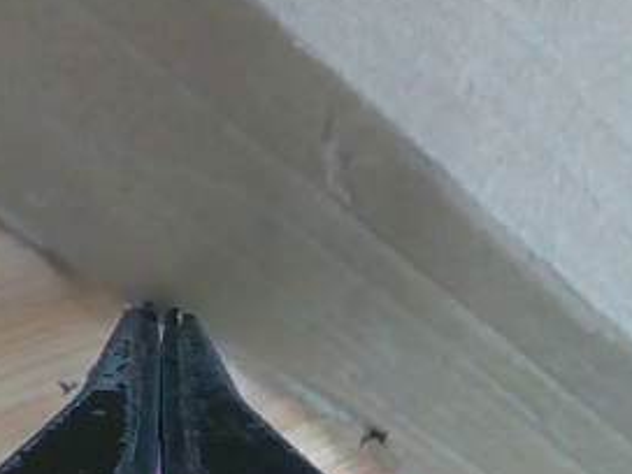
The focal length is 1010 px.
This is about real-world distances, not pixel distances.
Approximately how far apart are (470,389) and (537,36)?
2.10 inches

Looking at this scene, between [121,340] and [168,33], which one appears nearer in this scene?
[168,33]

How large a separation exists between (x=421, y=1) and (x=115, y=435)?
55 millimetres

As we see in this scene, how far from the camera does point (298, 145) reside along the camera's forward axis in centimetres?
11.3

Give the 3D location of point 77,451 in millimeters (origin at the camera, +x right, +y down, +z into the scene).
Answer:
(-22, 20, 90)

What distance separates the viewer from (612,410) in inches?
5.62

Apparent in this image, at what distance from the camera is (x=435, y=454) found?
6.63 inches

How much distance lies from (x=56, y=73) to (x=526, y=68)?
5.3 centimetres

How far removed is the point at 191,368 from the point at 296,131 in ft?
0.099

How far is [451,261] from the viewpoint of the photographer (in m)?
0.124

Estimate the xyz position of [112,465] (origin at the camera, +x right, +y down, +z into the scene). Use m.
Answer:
(-0.018, 0.020, 0.088)

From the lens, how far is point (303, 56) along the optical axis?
10.2 centimetres

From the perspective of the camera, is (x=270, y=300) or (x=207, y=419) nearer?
(x=207, y=419)

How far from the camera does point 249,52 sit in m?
0.103

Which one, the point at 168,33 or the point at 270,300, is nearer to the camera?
the point at 168,33

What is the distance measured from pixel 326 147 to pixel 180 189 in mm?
22

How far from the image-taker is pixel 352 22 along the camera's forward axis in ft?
0.340

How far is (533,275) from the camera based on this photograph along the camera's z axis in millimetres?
123

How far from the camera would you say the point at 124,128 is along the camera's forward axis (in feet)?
0.385

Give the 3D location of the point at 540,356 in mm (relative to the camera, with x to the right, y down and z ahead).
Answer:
(28, 15, 136)

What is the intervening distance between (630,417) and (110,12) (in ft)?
0.293
